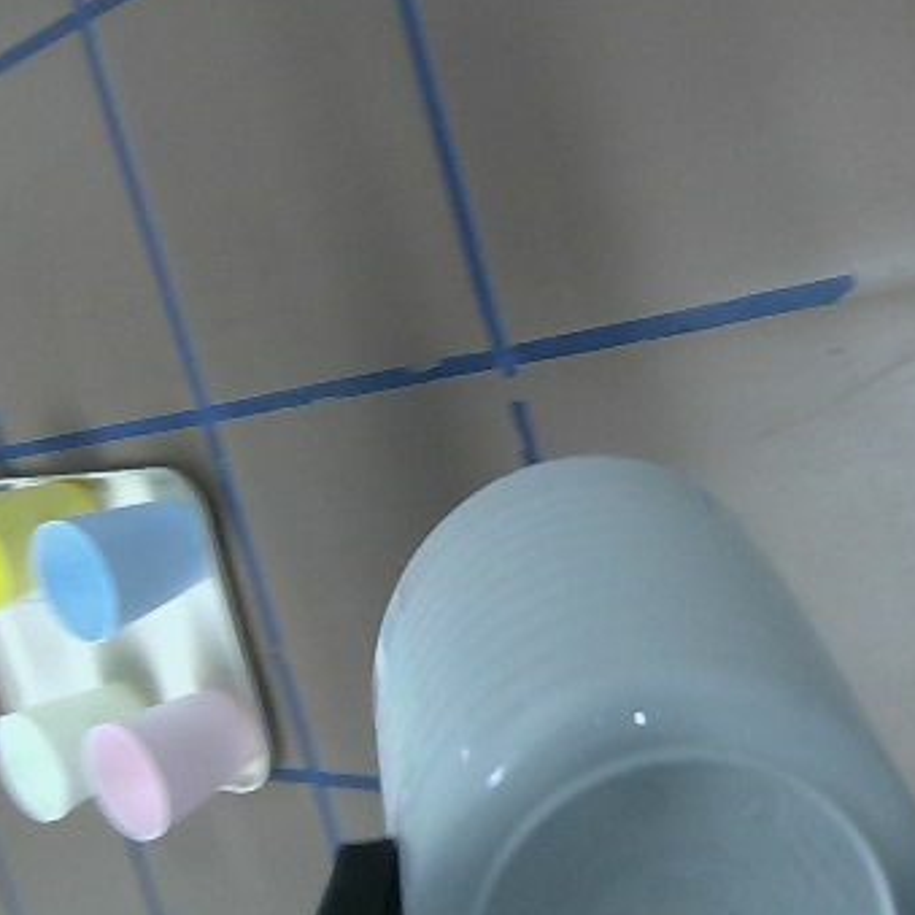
Input: What's the IKEA cup at (109, 568)'s width?
Output: Approx. 65 mm.
Input: Check the length of the IKEA cup at (109, 568).
Output: Approx. 96 mm.
Input: Depth to the IKEA cup at (109, 568), please.
Output: Approx. 713 mm.
